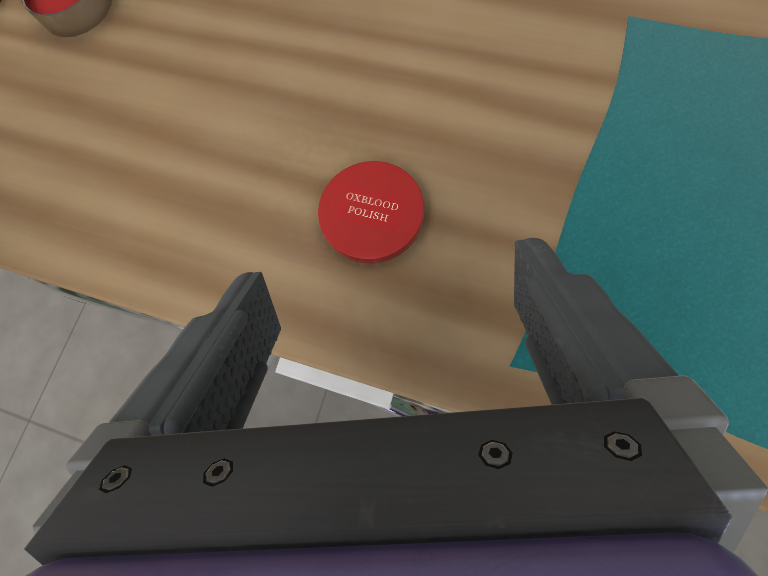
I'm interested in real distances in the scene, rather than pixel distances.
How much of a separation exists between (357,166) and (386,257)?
0.071 meters

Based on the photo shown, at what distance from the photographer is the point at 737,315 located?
0.785ft

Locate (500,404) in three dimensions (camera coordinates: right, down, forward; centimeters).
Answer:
(7.1, 7.1, 24.1)

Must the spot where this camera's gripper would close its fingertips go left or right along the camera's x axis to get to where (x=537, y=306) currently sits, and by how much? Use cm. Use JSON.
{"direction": "right", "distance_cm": 4.1}

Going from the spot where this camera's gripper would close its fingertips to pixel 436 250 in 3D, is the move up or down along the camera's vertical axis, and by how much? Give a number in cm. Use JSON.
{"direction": "up", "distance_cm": 2.6}

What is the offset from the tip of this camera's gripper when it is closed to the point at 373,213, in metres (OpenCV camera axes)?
(-0.009, -0.051, 0.116)

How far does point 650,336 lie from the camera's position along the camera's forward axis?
241mm

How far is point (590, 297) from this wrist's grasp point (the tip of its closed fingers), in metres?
0.073

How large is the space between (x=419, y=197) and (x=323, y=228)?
6.9 centimetres

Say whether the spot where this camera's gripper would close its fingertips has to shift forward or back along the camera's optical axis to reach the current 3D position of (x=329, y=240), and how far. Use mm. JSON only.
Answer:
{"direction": "forward", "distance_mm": 114}

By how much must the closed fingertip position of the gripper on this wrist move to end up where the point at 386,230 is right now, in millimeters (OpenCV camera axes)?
(0, -39, 112)

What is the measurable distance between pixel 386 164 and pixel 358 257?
7.1cm

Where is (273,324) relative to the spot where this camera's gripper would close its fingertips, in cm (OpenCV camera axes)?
(-4.6, 1.5, 0.3)

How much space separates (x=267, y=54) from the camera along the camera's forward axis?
1.069ft

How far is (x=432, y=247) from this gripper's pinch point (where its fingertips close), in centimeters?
12.4

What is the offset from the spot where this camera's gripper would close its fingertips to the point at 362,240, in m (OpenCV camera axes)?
(-0.017, -0.032, 0.112)

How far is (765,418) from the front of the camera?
0.735 feet

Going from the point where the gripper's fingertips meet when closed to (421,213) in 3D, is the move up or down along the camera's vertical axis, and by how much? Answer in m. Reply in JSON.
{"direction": "up", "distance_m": 0.050}

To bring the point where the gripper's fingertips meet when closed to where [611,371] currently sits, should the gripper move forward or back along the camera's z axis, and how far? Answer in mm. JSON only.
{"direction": "back", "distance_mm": 72}

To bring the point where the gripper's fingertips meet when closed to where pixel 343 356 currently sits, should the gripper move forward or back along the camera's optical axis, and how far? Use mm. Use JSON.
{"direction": "forward", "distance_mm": 104}
